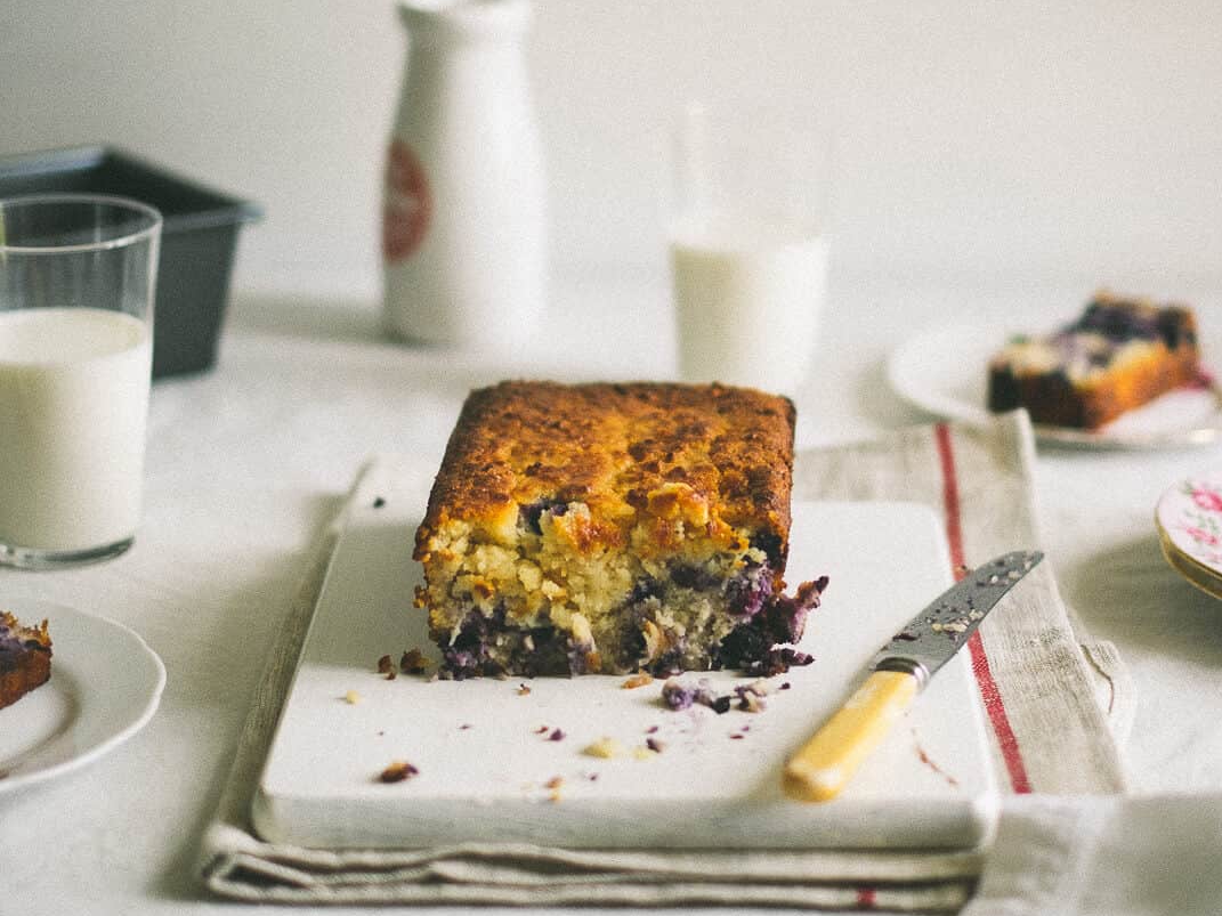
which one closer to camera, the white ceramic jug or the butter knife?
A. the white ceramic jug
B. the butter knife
B
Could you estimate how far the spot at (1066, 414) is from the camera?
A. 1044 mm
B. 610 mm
A
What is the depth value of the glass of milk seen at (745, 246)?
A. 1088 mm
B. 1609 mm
A
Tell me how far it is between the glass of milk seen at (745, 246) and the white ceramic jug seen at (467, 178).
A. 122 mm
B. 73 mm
A
